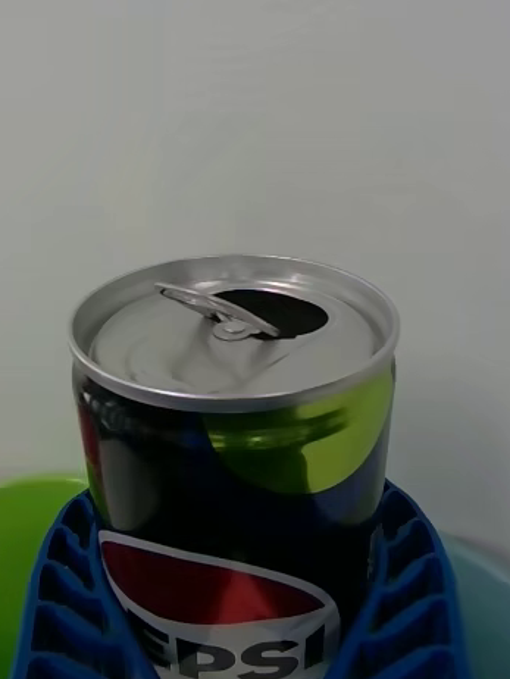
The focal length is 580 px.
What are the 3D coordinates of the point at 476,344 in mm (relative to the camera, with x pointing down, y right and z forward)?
(1, 69, 182)

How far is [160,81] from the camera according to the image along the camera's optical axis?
17.7 cm

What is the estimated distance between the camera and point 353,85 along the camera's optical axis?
15.6cm

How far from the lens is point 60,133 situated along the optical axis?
20.2cm

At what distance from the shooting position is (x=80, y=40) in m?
0.180

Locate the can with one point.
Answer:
(232, 478)

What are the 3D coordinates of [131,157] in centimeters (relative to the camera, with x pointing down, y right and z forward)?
(-6.3, -4.3, 19.6)

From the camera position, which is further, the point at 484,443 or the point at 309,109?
the point at 484,443

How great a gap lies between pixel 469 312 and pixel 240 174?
0.083m

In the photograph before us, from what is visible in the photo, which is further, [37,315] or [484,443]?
[37,315]

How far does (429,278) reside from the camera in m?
0.177

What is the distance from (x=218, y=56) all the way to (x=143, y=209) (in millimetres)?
61

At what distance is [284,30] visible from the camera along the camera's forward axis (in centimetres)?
15.5

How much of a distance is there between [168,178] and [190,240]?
2.3 cm

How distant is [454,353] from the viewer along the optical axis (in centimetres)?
18.7

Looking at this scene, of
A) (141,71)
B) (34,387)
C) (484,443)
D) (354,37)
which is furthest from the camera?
(34,387)

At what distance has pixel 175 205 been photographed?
19.9 cm

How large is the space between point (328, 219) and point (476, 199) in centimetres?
4.4
